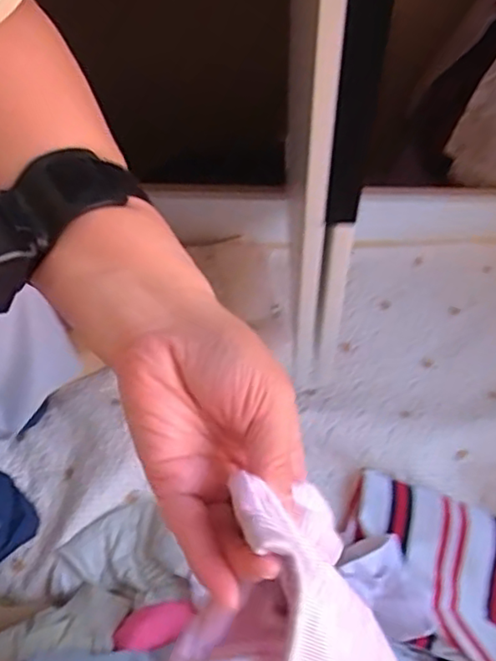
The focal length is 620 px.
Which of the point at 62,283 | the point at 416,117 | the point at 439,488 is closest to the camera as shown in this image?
the point at 62,283

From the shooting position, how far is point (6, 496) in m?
0.869

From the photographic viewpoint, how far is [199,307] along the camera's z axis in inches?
10.90

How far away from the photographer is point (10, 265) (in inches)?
10.20

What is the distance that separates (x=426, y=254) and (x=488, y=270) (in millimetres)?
115

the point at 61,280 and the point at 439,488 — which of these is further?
the point at 439,488

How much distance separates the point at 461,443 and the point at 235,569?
2.459ft

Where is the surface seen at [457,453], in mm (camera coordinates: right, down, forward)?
(309, 181, 900)

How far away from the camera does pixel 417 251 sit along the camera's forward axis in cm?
108.6

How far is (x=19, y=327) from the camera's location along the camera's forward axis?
73.6cm

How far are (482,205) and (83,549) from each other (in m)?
0.800

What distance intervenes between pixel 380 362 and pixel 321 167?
52.9 cm

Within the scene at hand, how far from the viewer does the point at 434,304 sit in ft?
3.398

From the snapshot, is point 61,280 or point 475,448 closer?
point 61,280

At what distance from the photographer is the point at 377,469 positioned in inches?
34.66

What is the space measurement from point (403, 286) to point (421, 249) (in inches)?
3.32

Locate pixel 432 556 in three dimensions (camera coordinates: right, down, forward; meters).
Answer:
(0.238, 0.291, 0.795)

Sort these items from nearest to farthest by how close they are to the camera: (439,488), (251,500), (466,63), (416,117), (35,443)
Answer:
1. (251,500)
2. (439,488)
3. (35,443)
4. (466,63)
5. (416,117)

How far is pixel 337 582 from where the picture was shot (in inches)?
10.44

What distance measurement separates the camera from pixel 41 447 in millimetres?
951

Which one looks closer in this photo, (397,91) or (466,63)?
(466,63)

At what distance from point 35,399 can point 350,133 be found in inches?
35.22

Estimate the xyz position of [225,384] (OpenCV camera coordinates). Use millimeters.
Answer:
(-9, 22, 260)
